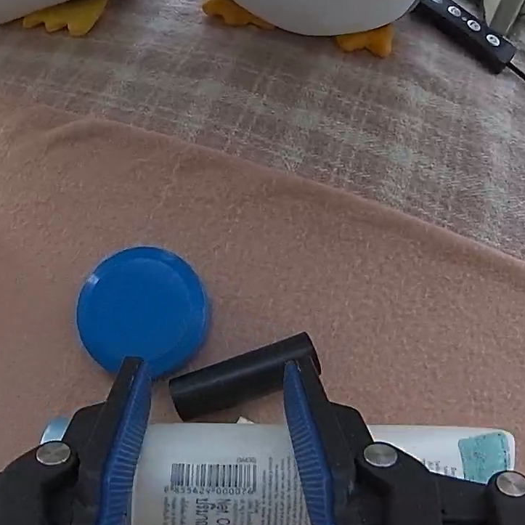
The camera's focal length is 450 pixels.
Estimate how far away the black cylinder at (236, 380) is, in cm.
15.3
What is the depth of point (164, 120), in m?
0.21
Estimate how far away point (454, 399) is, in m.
0.15
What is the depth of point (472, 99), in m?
0.20
